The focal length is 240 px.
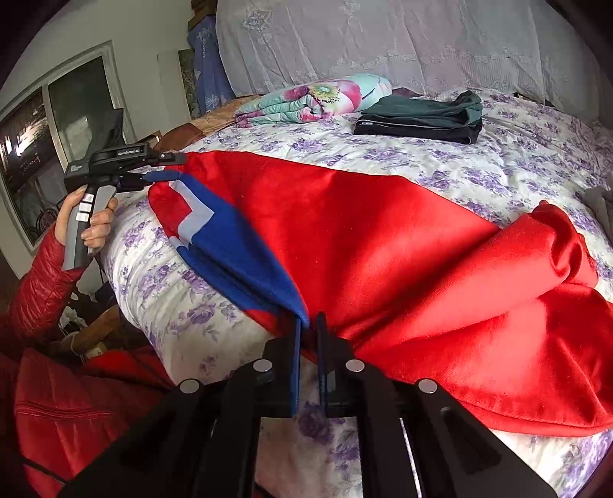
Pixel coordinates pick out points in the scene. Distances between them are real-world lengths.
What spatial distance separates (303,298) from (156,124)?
1967 mm

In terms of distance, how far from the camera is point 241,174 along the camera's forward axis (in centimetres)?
25.4

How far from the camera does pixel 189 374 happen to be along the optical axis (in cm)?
11.7

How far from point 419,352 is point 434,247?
2.46 inches

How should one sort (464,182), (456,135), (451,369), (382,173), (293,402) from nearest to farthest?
(293,402) → (451,369) → (464,182) → (382,173) → (456,135)

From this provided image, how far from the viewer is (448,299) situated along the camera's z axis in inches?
3.94

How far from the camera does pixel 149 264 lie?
0.217 meters

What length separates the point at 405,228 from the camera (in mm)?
133

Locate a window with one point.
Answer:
(46, 153)

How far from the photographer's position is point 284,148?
16.05 inches

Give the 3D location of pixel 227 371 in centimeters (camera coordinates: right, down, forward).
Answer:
(-4.3, 5.9, 11.1)

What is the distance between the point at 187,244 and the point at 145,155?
0.460 ft

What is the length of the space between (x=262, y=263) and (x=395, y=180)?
0.370ft

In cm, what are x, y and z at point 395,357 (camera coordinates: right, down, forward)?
(4.1, 4.5, 9.8)

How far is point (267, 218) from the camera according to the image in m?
0.190

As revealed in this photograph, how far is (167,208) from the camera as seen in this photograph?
0.264 meters

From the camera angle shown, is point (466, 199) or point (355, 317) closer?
point (355, 317)

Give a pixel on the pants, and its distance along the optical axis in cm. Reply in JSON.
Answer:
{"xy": [364, 238], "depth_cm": 14.2}
